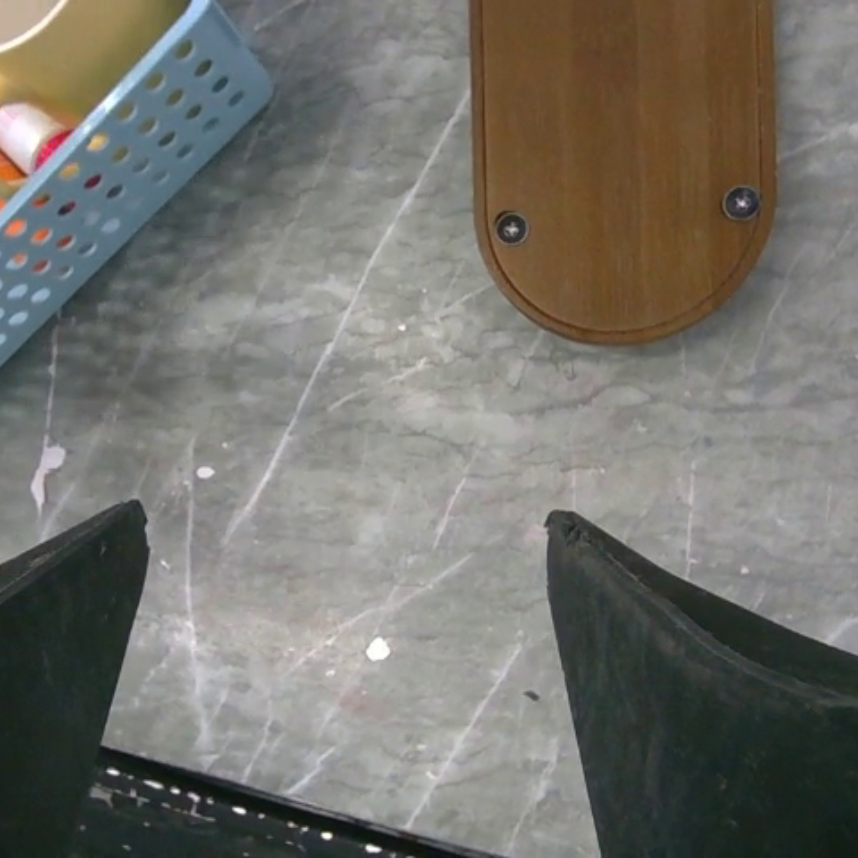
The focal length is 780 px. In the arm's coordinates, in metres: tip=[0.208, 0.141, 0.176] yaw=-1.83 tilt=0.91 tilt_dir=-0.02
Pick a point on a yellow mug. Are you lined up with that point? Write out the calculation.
Yellow mug: at (47, 52)
Going straight down, the gripper lands at: (484, 474)
Offset right in the picture ≈ -0.131 m
Offset up in the picture ≈ 0.144 m
Picture right, in the arm's axes = (cos(yaw), sin(yaw)) = (cos(-1.83), sin(-1.83)) = (-0.256, -0.967)
Picture up, in the arm's axes = (-sin(yaw), cos(yaw)) = (0.967, -0.256)
Move = offset right × picture right + offset up × picture up = -0.131 × (-0.256, -0.967) + 0.144 × (0.967, -0.256) = (0.173, 0.090) m
Target = tip + move = (0.208, 0.141) + (0.173, 0.090) = (0.381, 0.231) m
Distance to move = √(0.173² + 0.090²) = 0.195 m
Lined up (within 0.02 m)? 0.195 ≥ 0.02, so no
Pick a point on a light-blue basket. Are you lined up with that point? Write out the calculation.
Light-blue basket: at (195, 90)
Going straight down, the gripper lands at: (484, 474)
Offset right in the picture ≈ -0.097 m
Offset up in the picture ≈ 0.143 m
Picture right, in the arm's axes = (cos(yaw), sin(yaw)) = (cos(-1.83), sin(-1.83)) = (-0.256, -0.967)
Picture up, in the arm's axes = (-sin(yaw), cos(yaw)) = (0.967, -0.256)
Move = offset right × picture right + offset up × picture up = -0.097 × (-0.256, -0.967) + 0.143 × (0.967, -0.256) = (0.163, 0.057) m
Target = tip + move = (0.208, 0.141) + (0.163, 0.057) = (0.371, 0.198) m
Distance to move = √(0.163² + 0.057²) = 0.173 m
Lined up (within 0.02 m)? 0.173 ≥ 0.02, so no
